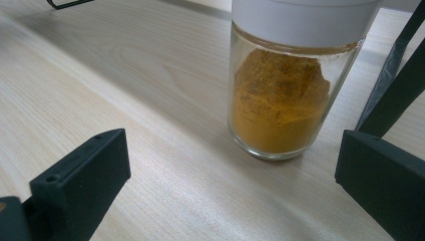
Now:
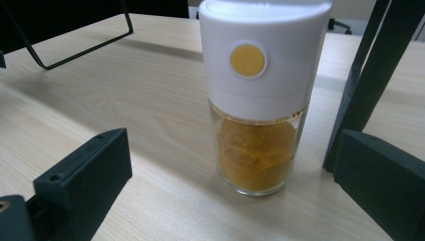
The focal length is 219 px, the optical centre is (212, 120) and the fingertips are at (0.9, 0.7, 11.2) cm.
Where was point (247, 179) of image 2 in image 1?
[263, 135]
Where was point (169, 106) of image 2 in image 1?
[181, 58]
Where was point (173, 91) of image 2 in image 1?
[187, 44]
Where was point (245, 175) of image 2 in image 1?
[261, 129]
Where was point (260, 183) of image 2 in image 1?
[277, 142]
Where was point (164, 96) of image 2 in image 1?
[177, 48]
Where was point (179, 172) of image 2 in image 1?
[184, 124]
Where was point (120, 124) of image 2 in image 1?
[126, 69]
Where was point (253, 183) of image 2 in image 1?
[269, 141]
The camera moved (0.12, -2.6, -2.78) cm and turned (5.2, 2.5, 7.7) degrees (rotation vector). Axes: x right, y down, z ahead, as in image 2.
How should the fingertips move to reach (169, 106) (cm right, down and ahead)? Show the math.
In image 1: (181, 58)
Lens distortion: small
With the camera's turn undone = (181, 58) rotated by (-5.2, -2.5, -7.7) degrees = (165, 84)
Shift in y = 84 - 106 = -22 px
Pixels from centre = 84 - 120 = -36 px
Depth = (focal length * move down - pixels from centre * move ahead) / shift = (219 * (-2.6) - (-36) * (-2.78)) / (-22) = (-569.4 - 100.08) / (-22) = -669.48 / (-22) = 30.4 cm
Right of the camera = (x - centre x) * depth / focal length = (169 - 212) * 30.4 / 219 = -6.0 cm
Down from the camera = (y - centre y) * depth / focal length = (106 - 120) * 30.4 / 219 = -1.9 cm
Offset = (right, down, depth) - fingertips = (-6.0, -1.9, 30.4) - (0.9, 0.7, 11.2) = (-6.9, -2.6, 19.2) cm
Between the fingers? no
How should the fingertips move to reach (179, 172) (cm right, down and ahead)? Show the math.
In image 1: (184, 124)
Lens distortion: small
With the camera's turn undone = (184, 124) rotated by (-5.2, -2.5, -7.7) degrees = (176, 148)
Shift in y = 148 - 172 = -24 px
Pixels from centre = 148 - 120 = 28 px
Depth = (focal length * move down - pixels from centre * move ahead) / shift = (219 * (-2.6) - 28 * (-2.78)) / (-24) = (-569.4 - (-77.84)) / (-24) = -491.56 / (-24) = 20.5 cm
Right of the camera = (x - centre x) * depth / focal length = (179 - 212) * 20.5 / 219 = -3.1 cm
Down from the camera = (y - centre y) * depth / focal length = (172 - 120) * 20.5 / 219 = 4.9 cm
Offset = (right, down, depth) - fingertips = (-3.1, 4.9, 20.5) - (0.9, 0.7, 11.2) = (-4.0, 4.2, 9.3) cm
Between the fingers? no
